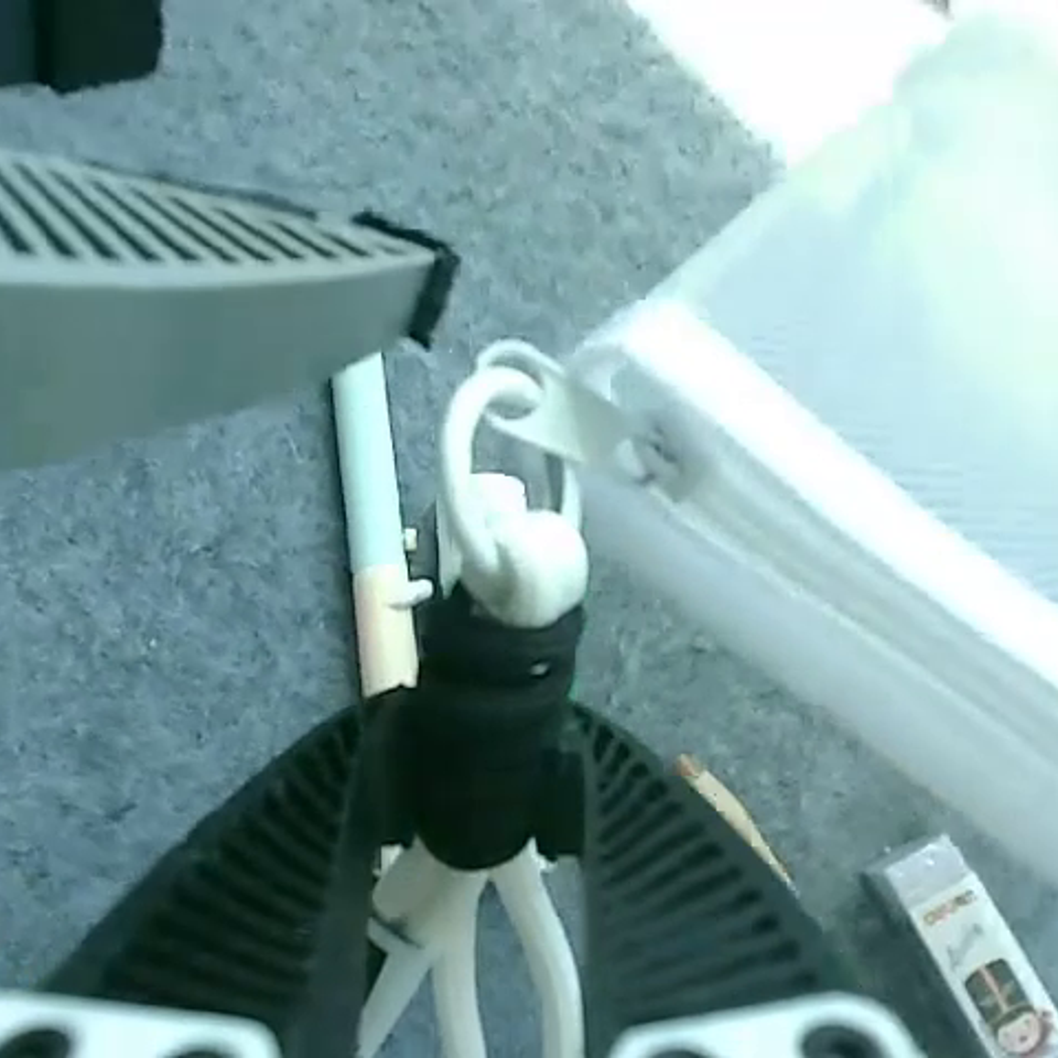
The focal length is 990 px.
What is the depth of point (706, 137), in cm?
25.6
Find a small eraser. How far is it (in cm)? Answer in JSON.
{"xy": [929, 887], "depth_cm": 19.3}
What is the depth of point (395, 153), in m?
0.252
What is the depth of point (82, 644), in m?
0.214
